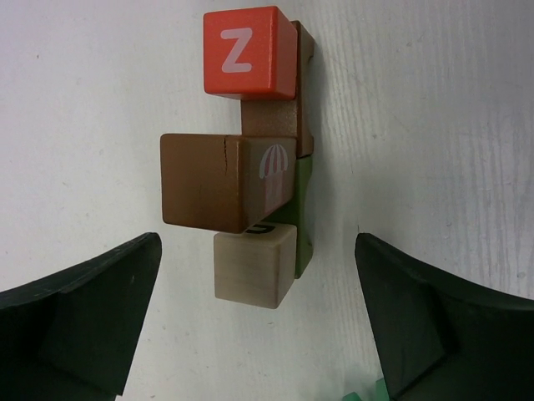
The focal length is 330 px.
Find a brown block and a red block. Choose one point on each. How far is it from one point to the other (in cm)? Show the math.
Brown block: pixel (223, 181), depth ≈ 10.0 cm
Red block: pixel (249, 42), depth ≈ 12.1 cm
Difference in the image plane ≈ 5.4 cm
Depth difference = 12.1 - 10.0 = 2.1 cm
Total distance = √(difference in the image plane² + depth difference²) = √(5.4² + 2.1²) = 5.8 cm
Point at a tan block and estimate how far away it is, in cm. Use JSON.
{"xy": [254, 261], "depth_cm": 13.4}
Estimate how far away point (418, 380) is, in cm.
8.8
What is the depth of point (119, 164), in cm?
22.7
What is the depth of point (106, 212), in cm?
23.9
